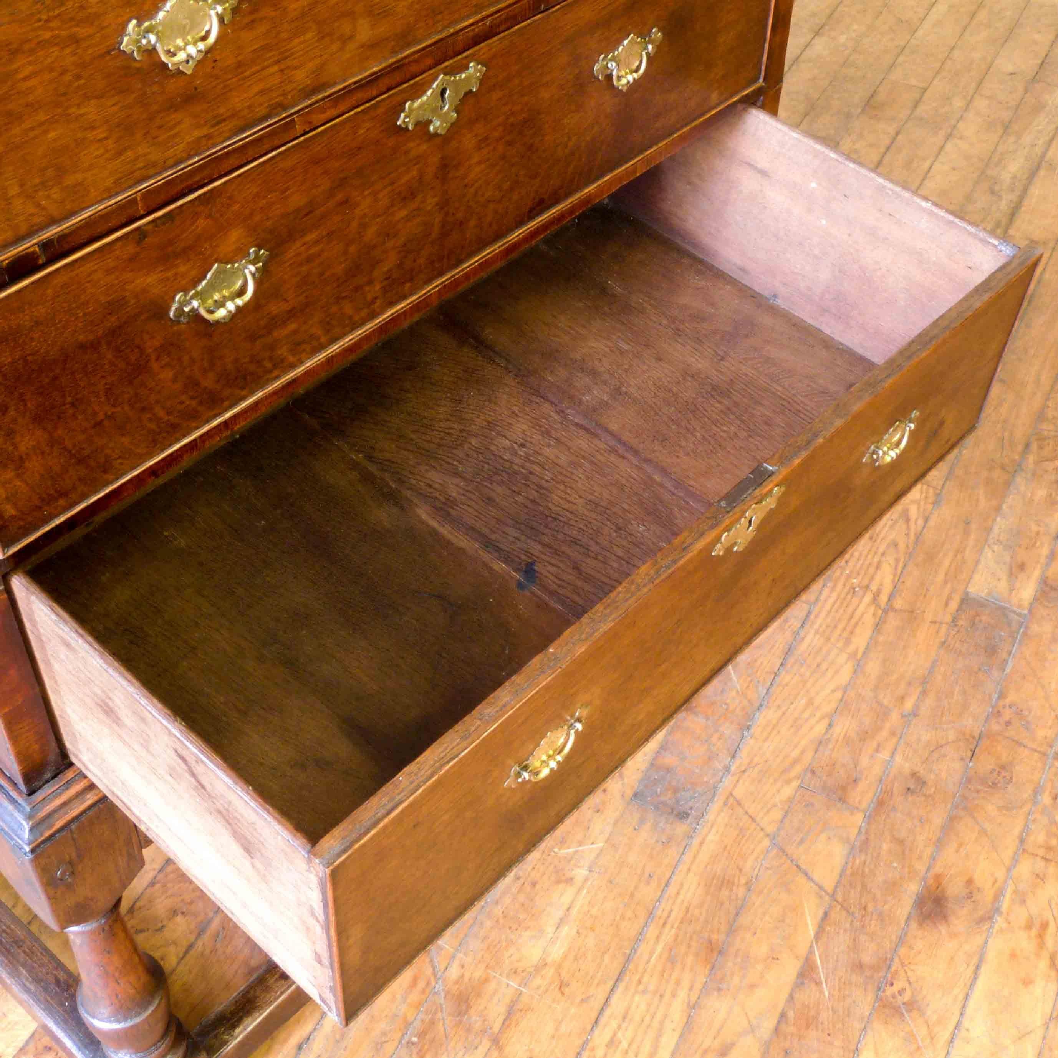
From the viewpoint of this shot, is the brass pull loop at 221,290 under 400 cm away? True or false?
True.

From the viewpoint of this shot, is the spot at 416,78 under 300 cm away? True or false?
True.

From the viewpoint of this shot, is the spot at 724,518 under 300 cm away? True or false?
True.

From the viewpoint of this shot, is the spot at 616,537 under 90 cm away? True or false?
False.

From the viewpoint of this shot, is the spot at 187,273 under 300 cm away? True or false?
True.

